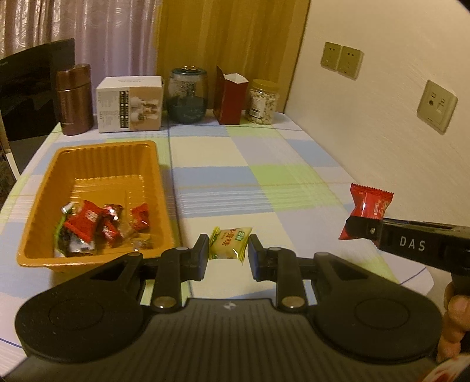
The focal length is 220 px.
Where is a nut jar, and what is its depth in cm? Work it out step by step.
Position in the image: (262, 101)
Edge pixels: (250, 100), (276, 104)
Apparent size = √((276 − 250)² + (104 − 100)²) = 26 px
Real size ≈ 8.5 cm
Depth = focal length × real size / apparent size = 220 × 8.5 / 26 = 71.9 cm
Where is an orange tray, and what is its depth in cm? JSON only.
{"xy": [97, 159], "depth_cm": 37.6}
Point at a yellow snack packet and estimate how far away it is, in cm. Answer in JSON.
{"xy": [230, 242], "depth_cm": 14.9}
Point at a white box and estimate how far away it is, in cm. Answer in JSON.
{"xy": [131, 104], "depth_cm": 51.0}
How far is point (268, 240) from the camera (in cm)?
34.2
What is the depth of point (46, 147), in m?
0.44
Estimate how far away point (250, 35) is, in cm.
61.0
